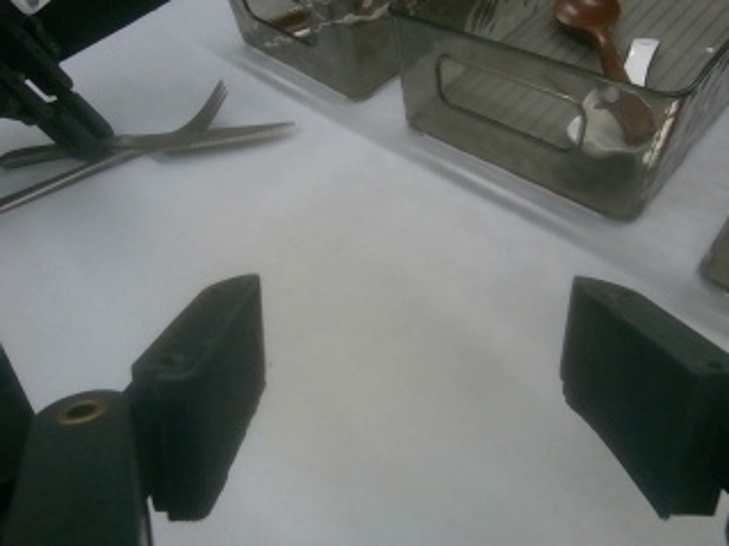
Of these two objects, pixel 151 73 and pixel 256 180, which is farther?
pixel 151 73

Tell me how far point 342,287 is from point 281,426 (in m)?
0.075

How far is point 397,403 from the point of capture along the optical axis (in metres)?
0.215

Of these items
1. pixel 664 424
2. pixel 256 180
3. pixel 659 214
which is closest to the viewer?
pixel 664 424

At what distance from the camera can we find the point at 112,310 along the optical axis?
27.5cm

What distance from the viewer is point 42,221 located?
0.329 m

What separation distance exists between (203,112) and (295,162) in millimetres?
89

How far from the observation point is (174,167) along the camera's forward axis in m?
0.338

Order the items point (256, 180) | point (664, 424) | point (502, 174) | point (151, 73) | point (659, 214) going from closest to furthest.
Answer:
1. point (664, 424)
2. point (659, 214)
3. point (502, 174)
4. point (256, 180)
5. point (151, 73)

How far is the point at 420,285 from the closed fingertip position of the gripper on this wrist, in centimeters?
13.7

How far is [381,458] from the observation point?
0.203 m

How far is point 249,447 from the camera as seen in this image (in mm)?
216

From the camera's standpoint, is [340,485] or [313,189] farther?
[313,189]

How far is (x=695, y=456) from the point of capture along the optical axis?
0.227ft

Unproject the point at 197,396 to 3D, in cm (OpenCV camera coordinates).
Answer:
(-2.2, 1.7, 6.6)

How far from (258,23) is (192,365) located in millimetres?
370

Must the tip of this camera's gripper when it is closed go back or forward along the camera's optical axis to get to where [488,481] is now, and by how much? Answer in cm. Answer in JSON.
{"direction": "forward", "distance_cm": 7.9}

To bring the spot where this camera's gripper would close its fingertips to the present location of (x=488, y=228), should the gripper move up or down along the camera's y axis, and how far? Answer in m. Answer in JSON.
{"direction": "up", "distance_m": 0.030}

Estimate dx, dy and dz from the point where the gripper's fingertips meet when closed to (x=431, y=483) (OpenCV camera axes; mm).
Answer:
(17, 76, 82)

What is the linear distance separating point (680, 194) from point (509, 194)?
85 millimetres

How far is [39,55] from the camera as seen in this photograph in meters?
0.314

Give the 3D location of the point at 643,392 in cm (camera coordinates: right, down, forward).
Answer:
(4.4, 1.9, 7.7)

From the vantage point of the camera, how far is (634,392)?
0.078 meters

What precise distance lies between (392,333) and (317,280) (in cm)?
5.2

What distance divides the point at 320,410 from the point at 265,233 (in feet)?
0.377

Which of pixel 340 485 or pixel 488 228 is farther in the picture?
pixel 488 228

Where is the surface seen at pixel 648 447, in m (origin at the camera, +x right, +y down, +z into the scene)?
(0.044, 0.027, 0.076)
